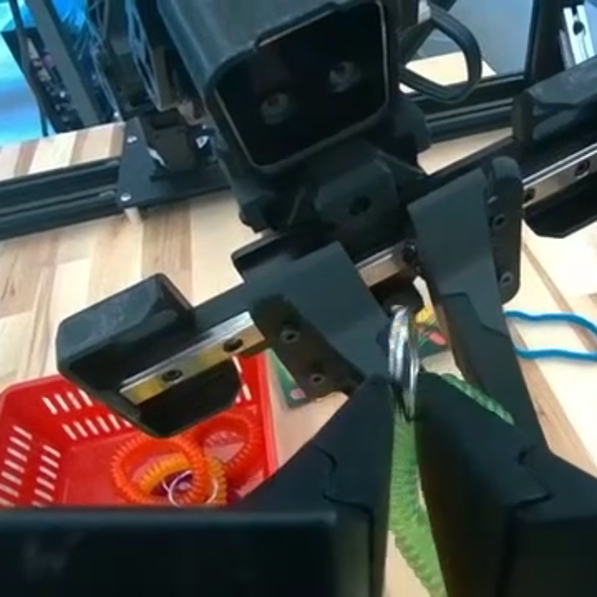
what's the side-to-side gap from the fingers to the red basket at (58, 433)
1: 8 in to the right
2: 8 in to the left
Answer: 2
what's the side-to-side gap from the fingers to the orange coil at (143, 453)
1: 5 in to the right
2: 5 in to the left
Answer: 2
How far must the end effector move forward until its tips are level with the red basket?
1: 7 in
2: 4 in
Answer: 1
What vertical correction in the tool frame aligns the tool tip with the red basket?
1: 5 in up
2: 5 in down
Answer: 2
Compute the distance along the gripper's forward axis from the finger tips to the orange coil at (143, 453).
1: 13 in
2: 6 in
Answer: 2
